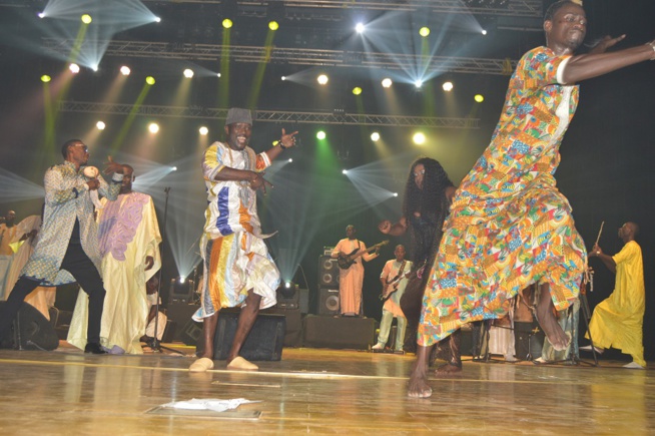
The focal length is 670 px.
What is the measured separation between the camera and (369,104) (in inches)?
561

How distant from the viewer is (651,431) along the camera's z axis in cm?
208

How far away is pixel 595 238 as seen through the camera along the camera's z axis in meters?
11.4

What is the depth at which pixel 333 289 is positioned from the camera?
12.6m

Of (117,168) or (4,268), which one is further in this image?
(4,268)

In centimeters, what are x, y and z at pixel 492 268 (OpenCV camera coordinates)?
(75, 23, 307)

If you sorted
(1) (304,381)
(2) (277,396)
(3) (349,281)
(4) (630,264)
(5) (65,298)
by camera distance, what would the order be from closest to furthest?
(2) (277,396)
(1) (304,381)
(4) (630,264)
(3) (349,281)
(5) (65,298)

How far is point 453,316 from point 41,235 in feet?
13.9

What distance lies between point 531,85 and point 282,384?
73.4 inches

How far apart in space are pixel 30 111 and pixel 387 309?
8533 millimetres

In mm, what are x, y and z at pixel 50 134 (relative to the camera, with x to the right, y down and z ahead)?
(-5834, -1751, 14188)

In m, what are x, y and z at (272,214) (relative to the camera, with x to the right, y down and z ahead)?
(-1.27, -0.07, 15.66)

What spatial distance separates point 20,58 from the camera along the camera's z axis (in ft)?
43.7

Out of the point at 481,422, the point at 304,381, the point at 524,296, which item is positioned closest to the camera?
the point at 481,422

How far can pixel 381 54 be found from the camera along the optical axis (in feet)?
42.7

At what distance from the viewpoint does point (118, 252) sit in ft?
22.0

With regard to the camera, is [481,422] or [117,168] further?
[117,168]

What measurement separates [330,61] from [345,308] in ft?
15.7

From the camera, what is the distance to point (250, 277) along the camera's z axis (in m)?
4.83

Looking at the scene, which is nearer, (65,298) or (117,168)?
(117,168)

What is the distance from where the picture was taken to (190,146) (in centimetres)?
1488

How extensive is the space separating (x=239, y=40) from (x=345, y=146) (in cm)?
333

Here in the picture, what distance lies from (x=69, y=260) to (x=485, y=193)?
430 cm
